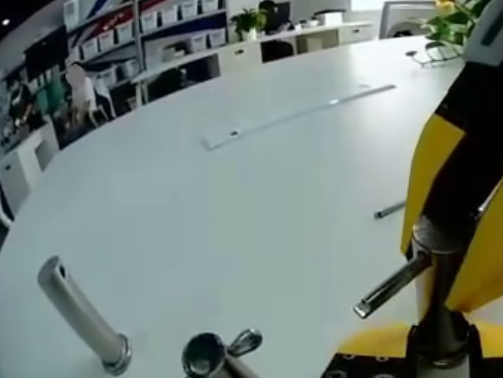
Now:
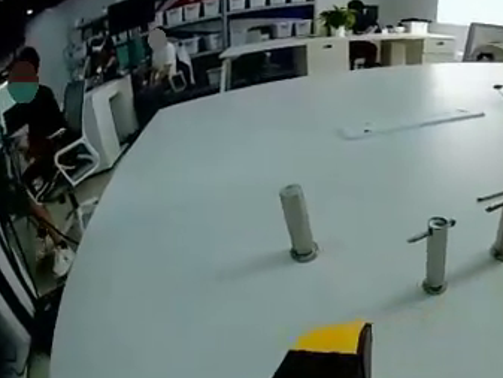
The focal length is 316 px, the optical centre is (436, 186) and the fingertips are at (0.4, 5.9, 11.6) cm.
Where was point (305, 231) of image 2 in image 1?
[97, 326]
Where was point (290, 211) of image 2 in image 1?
[59, 302]
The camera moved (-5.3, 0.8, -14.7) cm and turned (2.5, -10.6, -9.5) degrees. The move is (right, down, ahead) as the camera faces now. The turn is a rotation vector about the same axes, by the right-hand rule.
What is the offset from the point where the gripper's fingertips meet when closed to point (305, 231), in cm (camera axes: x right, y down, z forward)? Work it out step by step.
Same point in image 1: (97, 326)
Lens distortion: too large to triangulate
Estimated depth ≈ 24.2 cm
Right of the camera ≈ -10.8 cm
Down from the camera ≈ 3.7 cm
Offset = (right, down, depth) − fingertips = (-10.8, 3.7, 24.2) − (0.4, 5.9, 11.6) = (-11.2, -2.2, 12.6) cm
Between the fingers? no
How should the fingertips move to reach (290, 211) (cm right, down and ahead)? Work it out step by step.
Same point in image 1: (59, 302)
Lens distortion: too large to triangulate
Estimated depth ≈ 22.7 cm
Right of the camera ≈ -11.4 cm
Down from the camera ≈ 1.9 cm
Offset = (right, down, depth) − fingertips = (-11.4, 1.9, 22.7) − (0.4, 5.9, 11.6) = (-11.8, -4.0, 11.1) cm
Between the fingers? no
